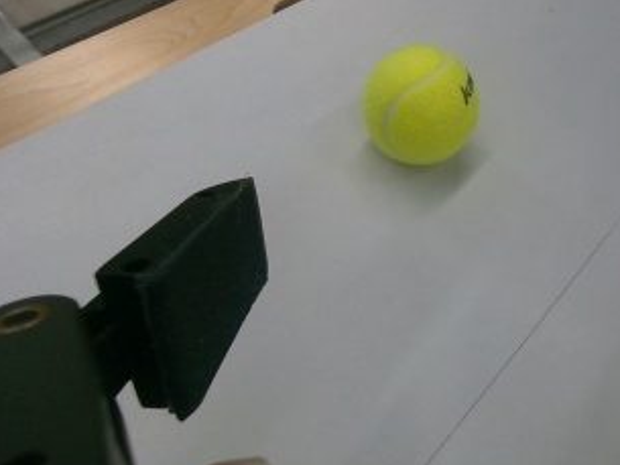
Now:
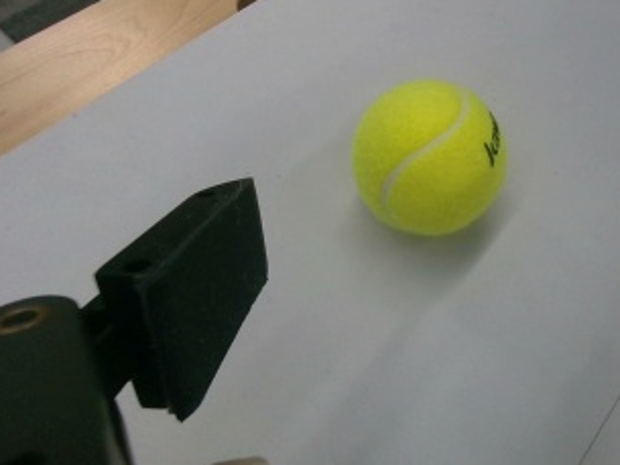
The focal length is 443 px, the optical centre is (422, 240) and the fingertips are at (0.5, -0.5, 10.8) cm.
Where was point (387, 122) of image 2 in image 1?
[389, 68]
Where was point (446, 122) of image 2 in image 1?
[432, 68]
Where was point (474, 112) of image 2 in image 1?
[454, 64]
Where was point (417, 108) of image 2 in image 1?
[412, 58]
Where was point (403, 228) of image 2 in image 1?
[399, 158]
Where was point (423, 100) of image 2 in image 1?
[417, 53]
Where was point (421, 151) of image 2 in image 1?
[414, 87]
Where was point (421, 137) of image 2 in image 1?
[414, 77]
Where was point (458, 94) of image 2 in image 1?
[442, 52]
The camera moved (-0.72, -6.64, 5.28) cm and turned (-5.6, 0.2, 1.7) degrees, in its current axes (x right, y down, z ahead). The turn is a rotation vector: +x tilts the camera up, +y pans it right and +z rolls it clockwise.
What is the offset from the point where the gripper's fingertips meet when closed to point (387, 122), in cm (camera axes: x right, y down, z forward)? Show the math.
In image 1: (389, 68)
Lens distortion: small
With the camera's turn undone = (389, 68) rotated by (5.6, -0.2, -1.7) degrees = (380, 17)
Parallax in y = 17 − 122 = -105 px
Pixels from centre = 17 − 240 = -223 px
Depth = (focal length × move down − pixels from centre × move ahead) / parallax = (443 × (-6.64) − (-223) × 5.28) / (-105) = (-2941.52 − (-1177.44)) / (-105) = -1764.08 / (-105) = 16.8 cm
Right of the camera = (x − centre x) × depth / focal length = (387 − 422) × 16.8 / 443 = -1.3 cm
Down from the camera = (y − centre y) × depth / focal length = (122 − 240) × 16.8 / 443 = -4.5 cm
Offset = (right, down, depth) − fingertips = (-1.3, -4.5, 16.8) − (0.5, -0.5, 10.8) = (-1.8, -4.0, 6.0) cm
Between the fingers? no
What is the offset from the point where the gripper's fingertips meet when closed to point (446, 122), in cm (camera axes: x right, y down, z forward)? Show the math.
In image 1: (432, 68)
Lens distortion: small
With the camera's turn undone = (432, 68) rotated by (5.6, -0.2, -1.7) degrees = (425, 16)
Parallax in y = 16 − 122 = -106 px
Pixels from centre = 16 − 240 = -224 px
Depth = (focal length × move down − pixels from centre × move ahead) / parallax = (443 × (-6.64) − (-224) × 5.28) / (-106) = (-2941.52 − (-1182.72)) / (-106) = -1758.8 / (-106) = 16.6 cm
Right of the camera = (x − centre x) × depth / focal length = (446 − 422) × 16.6 / 443 = 0.9 cm
Down from the camera = (y − centre y) × depth / focal length = (122 − 240) × 16.6 / 443 = -4.4 cm
Offset = (right, down, depth) − fingertips = (0.9, -4.4, 16.6) − (0.5, -0.5, 10.8) = (0.4, -3.9, 5.8) cm
Between the fingers? no
